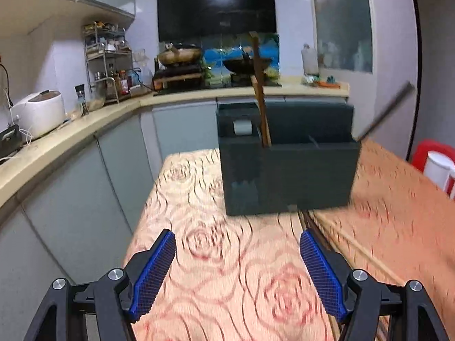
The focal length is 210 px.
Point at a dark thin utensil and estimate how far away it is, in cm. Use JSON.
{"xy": [388, 110], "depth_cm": 23.1}
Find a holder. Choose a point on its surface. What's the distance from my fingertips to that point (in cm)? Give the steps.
Where the fingertips would meet: pixel (235, 234), depth: about 13.1 cm
Holder: pixel (288, 160), depth: about 27.8 cm
Ahead = object depth - fingertip depth = 27.8 - 13.1 = 14.7 cm
Right of the fingertips: about 7.1 cm
Down from the fingertips: about -5.9 cm
Total distance = sqrt(ahead^2 + right^2 + down^2) = sqrt(14.7^2 + 7.1^2 + (-5.9)^2) = 17.4 cm
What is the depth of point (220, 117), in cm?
25.0
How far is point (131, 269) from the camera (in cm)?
7.8
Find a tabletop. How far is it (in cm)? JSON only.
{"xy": [236, 295], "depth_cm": 21.0}
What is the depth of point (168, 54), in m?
1.064
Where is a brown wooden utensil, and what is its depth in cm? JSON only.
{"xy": [259, 88], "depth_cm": 20.8}
